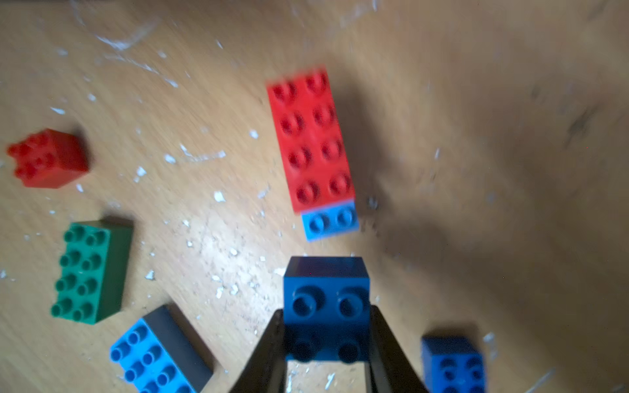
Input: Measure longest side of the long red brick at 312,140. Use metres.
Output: 0.062 m
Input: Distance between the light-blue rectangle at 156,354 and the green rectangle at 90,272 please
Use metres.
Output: 0.073 m
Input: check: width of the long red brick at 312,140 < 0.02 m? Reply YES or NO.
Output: NO
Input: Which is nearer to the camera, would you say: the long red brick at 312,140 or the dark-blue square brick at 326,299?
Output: The dark-blue square brick
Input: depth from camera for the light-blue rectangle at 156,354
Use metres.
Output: 0.150 m
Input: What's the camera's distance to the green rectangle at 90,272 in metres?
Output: 0.159 m
